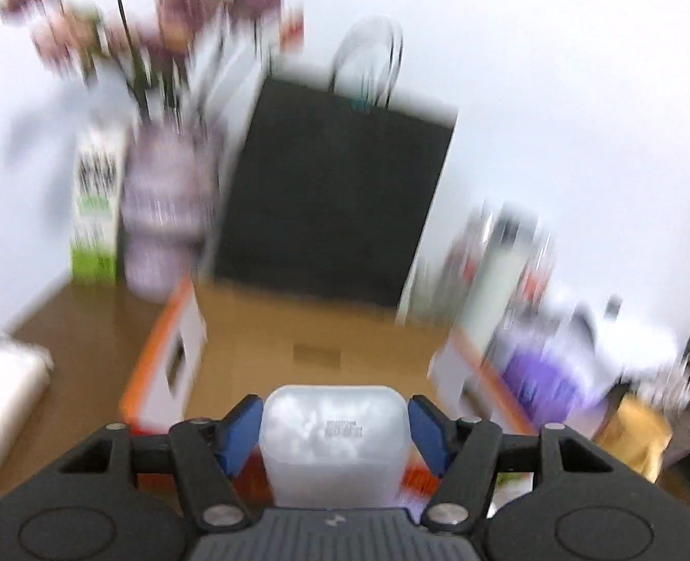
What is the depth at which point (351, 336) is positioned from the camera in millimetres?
467

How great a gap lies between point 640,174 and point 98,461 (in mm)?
911

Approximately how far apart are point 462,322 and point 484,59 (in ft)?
1.37

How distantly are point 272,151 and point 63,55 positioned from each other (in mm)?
275

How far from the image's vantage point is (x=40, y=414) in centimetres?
24.8

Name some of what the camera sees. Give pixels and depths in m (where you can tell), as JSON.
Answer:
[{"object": "milk carton", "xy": [96, 211], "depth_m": 0.441}, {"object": "open cardboard box", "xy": [320, 345], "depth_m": 0.463}, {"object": "wooden desk", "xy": [78, 335], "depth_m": 0.359}, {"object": "frosted plastic packet", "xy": [336, 443]}, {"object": "black paper bag", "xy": [341, 196], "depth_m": 0.471}]

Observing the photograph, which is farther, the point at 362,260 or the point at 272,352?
the point at 362,260

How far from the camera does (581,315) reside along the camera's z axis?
67.2cm

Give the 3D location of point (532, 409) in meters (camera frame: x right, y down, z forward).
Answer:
(0.237, 0.158, 0.422)

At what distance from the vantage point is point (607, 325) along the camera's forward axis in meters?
0.66

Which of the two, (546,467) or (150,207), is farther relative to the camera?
(150,207)

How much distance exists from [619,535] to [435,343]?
0.46 m

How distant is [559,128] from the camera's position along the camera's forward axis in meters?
0.56

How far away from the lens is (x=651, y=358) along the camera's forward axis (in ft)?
2.09

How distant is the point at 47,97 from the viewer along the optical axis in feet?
1.41

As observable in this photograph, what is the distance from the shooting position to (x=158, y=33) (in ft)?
0.91

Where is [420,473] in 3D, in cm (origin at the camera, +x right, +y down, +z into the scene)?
(5.8, 14.4, 26.0)
